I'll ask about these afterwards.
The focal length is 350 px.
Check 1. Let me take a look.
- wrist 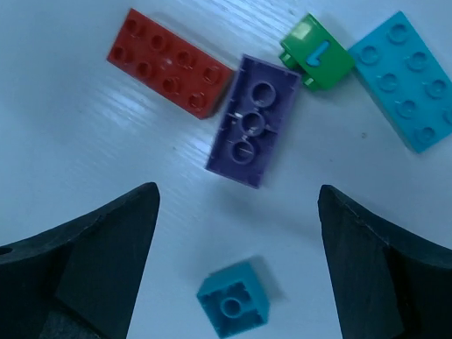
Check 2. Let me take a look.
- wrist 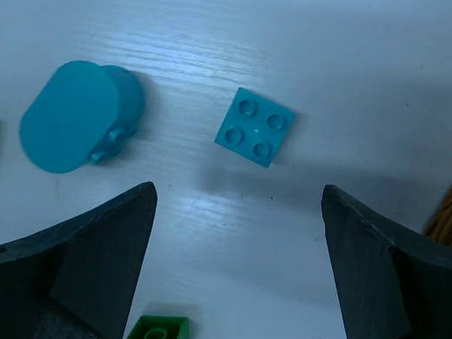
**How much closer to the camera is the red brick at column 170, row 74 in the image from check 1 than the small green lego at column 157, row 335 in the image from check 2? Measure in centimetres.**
2.9 cm

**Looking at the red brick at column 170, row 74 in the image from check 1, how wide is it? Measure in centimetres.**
3.1 cm

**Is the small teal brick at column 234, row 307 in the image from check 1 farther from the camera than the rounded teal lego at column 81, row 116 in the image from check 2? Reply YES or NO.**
YES

